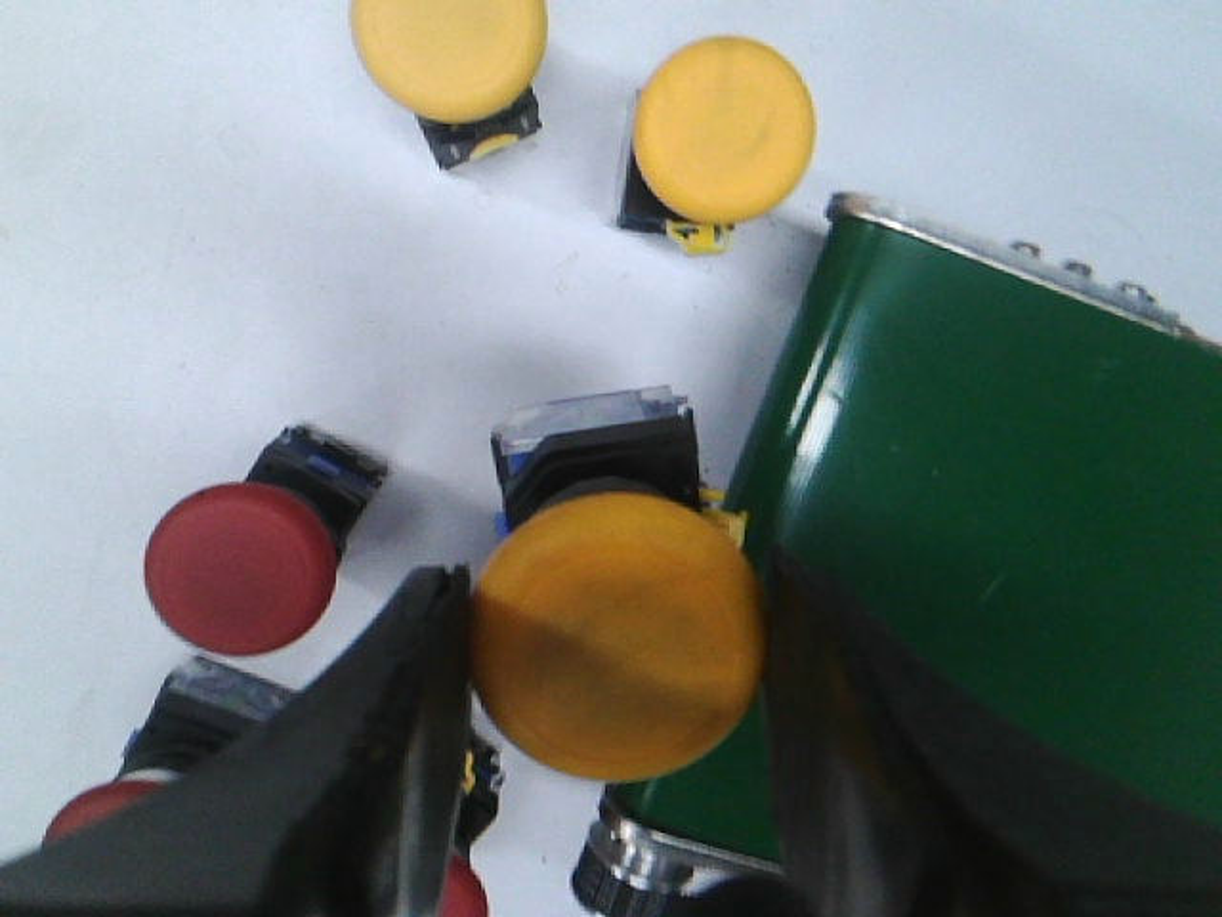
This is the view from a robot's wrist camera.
the red button at (239,562) - width	38 mm
the red button at (239,562) observed depth	196 mm
